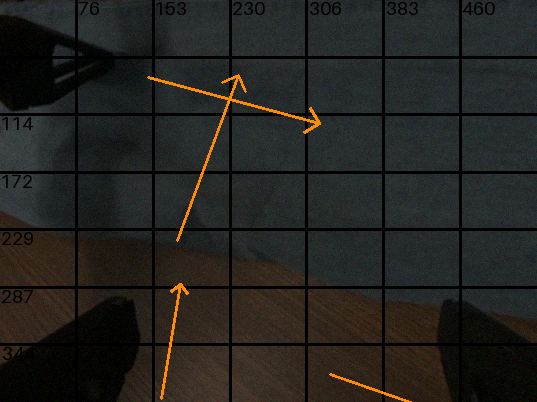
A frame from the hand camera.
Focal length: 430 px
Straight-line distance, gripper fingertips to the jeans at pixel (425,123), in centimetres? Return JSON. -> {"estimate_cm": 20.6}
